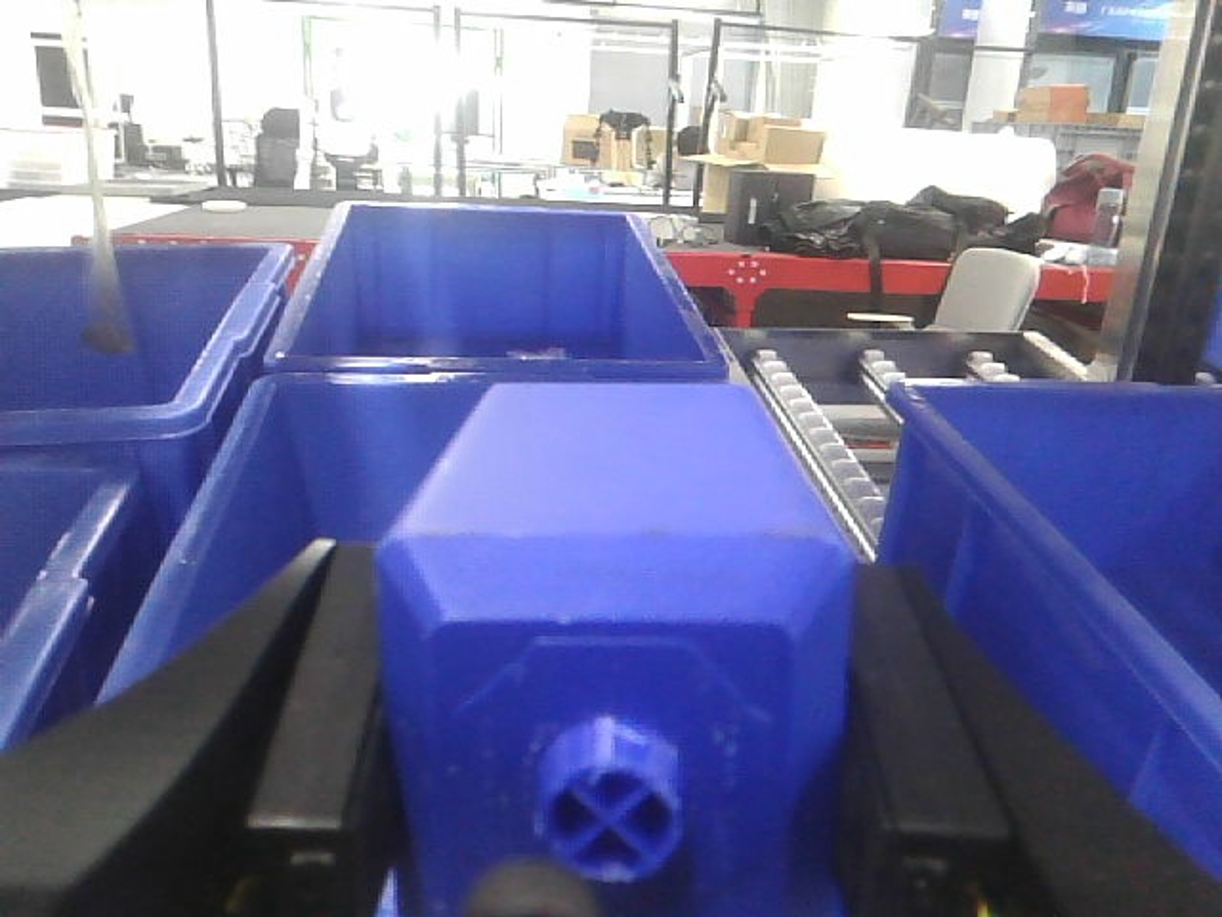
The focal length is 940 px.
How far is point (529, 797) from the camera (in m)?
0.08
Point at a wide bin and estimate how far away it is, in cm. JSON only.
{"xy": [1072, 587], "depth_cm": 48.7}
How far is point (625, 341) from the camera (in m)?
1.04
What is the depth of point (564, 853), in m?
0.08
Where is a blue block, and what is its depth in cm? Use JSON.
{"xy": [617, 568], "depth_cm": 8.1}
